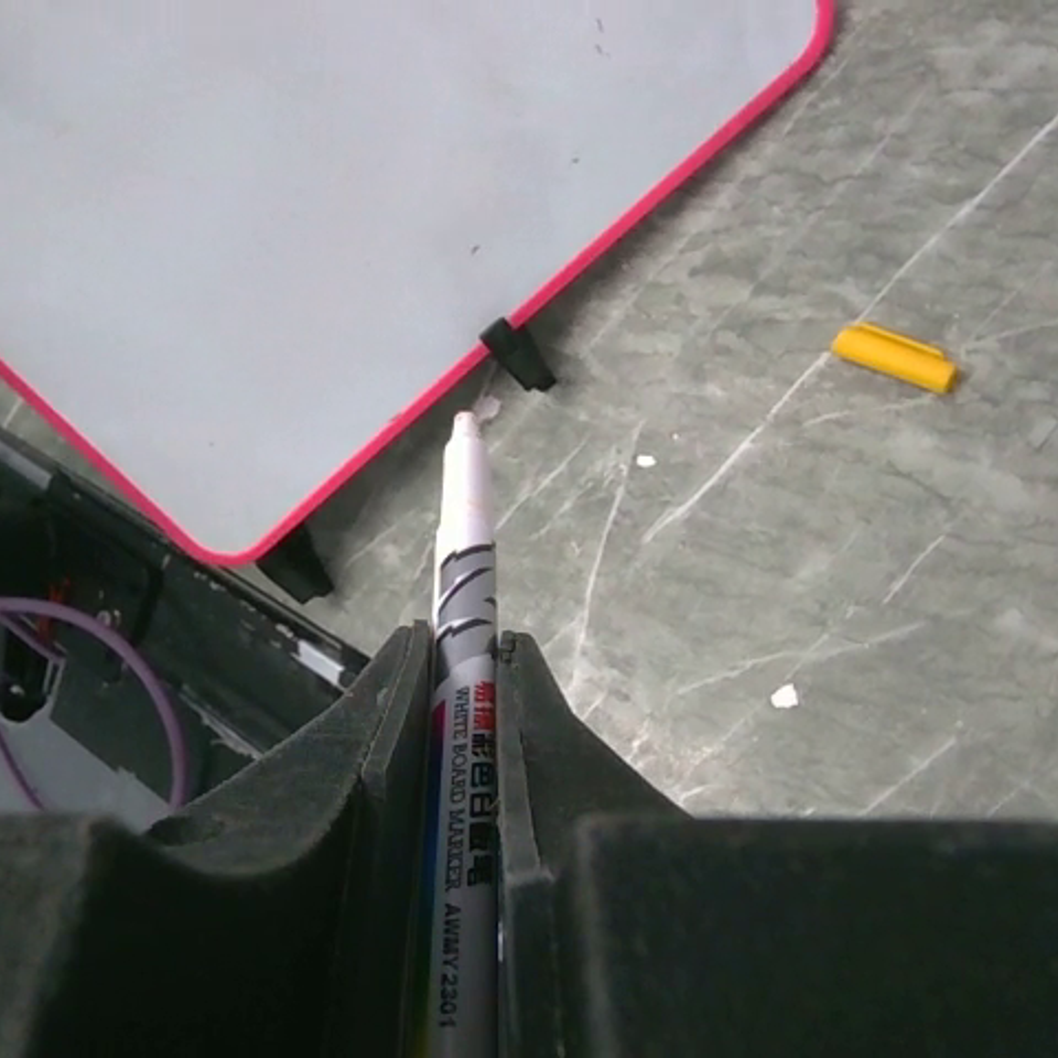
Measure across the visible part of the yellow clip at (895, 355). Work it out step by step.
Physical size ≈ 4.2 cm
Opposite edges: (838, 335), (954, 376)
Size in pixels = √((954 − 838)² + (376 − 335)²) = 123 px
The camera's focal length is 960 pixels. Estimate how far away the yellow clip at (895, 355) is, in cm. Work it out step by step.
Distance = focal length × physical size / size in pixels = 960 × 4.2 / 123 = 32.8 cm
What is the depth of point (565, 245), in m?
0.387
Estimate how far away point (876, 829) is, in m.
0.034
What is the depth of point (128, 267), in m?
0.385
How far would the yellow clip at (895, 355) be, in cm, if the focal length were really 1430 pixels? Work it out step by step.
Distance = focal length × physical size / size in pixels = 1430 × 4.2 / 123 = 48.8 cm
